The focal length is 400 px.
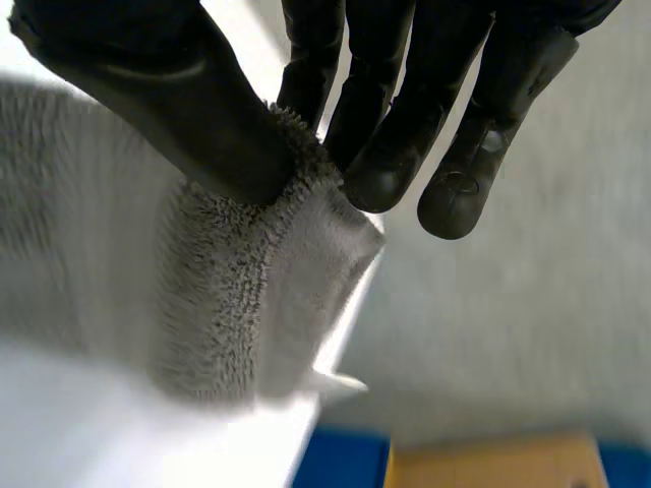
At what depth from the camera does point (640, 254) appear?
59.0 centimetres

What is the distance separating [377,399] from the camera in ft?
3.02

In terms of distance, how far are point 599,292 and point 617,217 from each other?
0.432 feet

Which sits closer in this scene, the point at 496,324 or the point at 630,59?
the point at 630,59

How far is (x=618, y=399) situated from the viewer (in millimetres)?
707

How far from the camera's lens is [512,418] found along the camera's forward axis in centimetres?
81.3

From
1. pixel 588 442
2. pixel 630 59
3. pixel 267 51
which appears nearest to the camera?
pixel 630 59

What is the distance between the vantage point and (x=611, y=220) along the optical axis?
0.58 m

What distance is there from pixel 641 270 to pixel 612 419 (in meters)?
0.32

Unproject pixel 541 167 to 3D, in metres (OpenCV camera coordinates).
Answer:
(0.325, -0.109, 0.589)

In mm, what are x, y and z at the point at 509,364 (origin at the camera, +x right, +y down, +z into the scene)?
(356, 236, 757)

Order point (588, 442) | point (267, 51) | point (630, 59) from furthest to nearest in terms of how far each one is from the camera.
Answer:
1. point (588, 442)
2. point (267, 51)
3. point (630, 59)

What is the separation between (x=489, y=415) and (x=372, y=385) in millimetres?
249

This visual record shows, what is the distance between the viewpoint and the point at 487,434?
2.803ft

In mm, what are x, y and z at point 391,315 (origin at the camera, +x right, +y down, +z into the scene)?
(138, 150, 801)

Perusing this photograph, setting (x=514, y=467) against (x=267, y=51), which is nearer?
(x=267, y=51)

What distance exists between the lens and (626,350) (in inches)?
26.03

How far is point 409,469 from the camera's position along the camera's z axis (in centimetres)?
86.8

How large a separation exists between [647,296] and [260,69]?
68.1cm

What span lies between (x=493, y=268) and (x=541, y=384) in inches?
10.37

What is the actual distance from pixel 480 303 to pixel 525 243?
0.456 feet

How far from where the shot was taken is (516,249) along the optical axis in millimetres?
656
